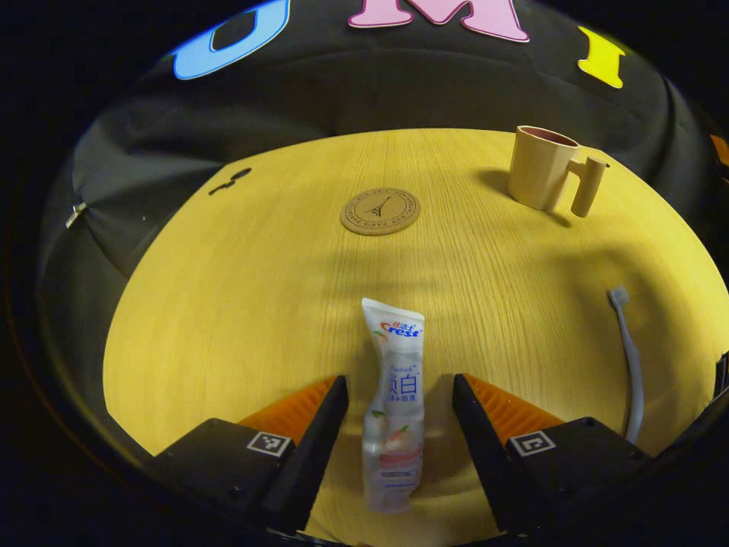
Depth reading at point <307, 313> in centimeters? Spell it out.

twenty centimetres

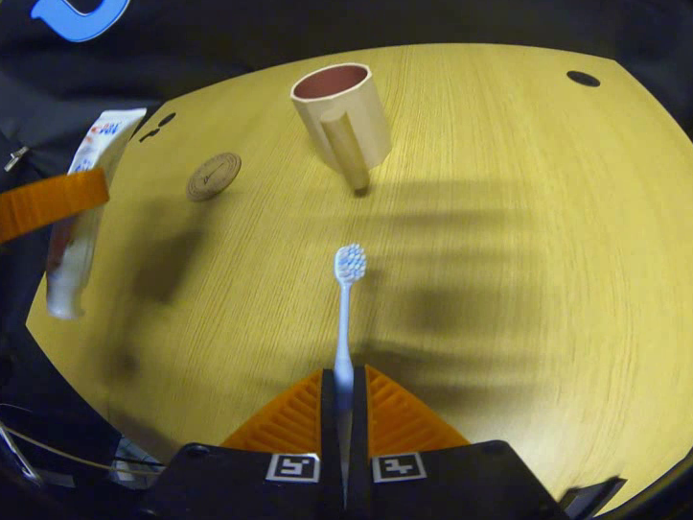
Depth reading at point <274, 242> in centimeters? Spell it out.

twenty-eight centimetres

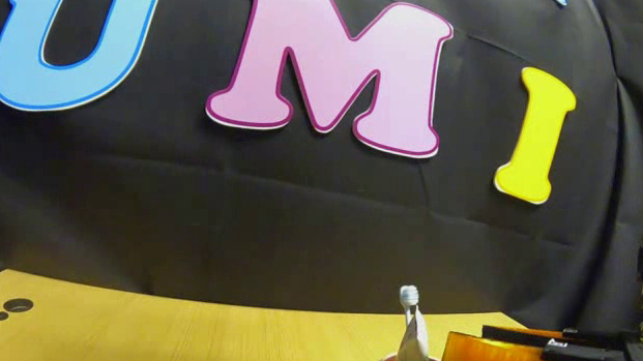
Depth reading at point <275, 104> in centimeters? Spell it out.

forty-six centimetres

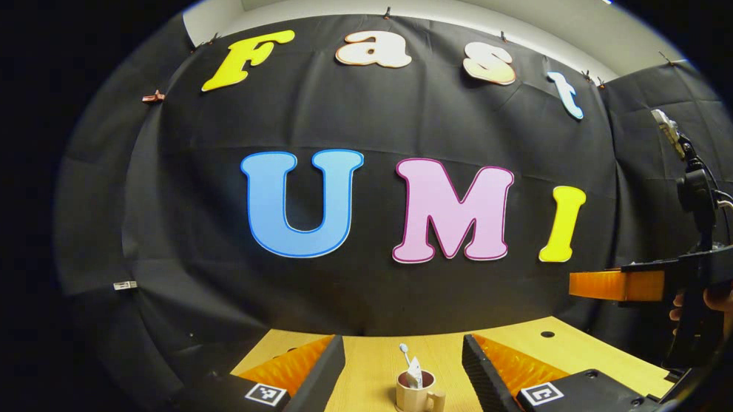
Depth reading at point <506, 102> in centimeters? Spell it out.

sixty-two centimetres

